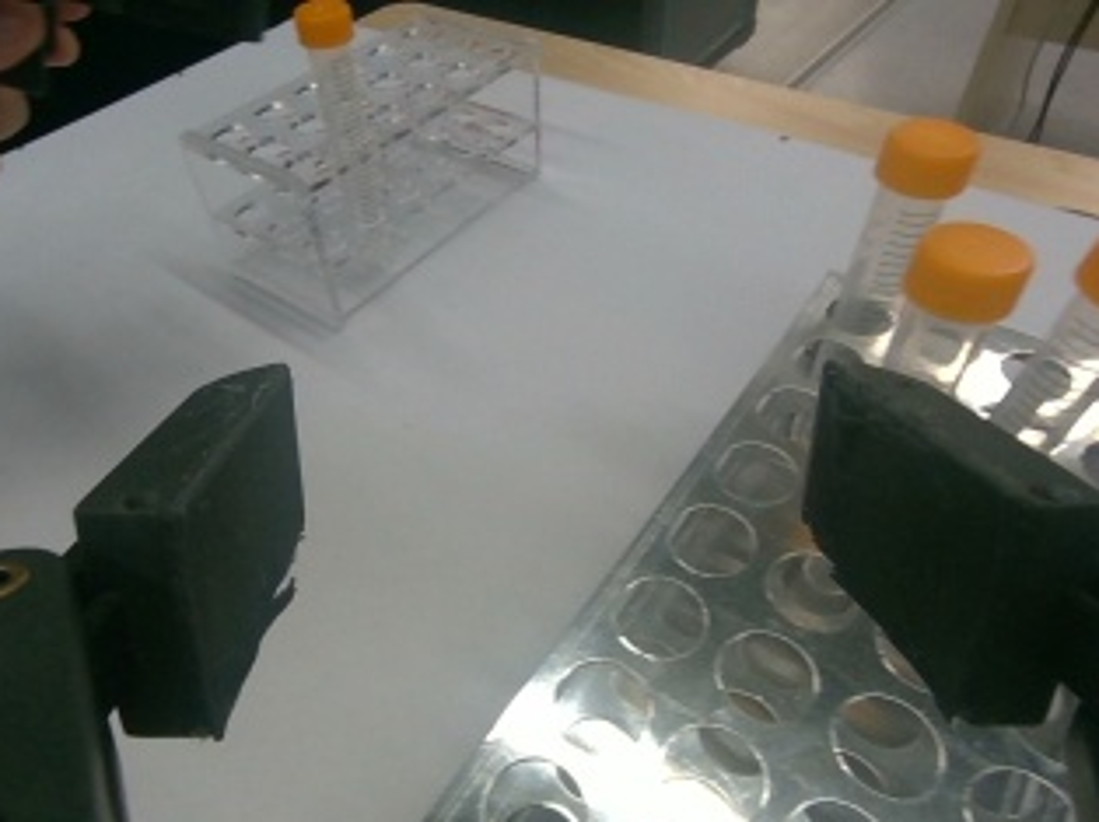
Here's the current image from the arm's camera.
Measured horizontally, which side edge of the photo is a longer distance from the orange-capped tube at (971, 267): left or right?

left

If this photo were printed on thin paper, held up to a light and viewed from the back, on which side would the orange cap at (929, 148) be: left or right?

left

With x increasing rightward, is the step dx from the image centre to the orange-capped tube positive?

yes

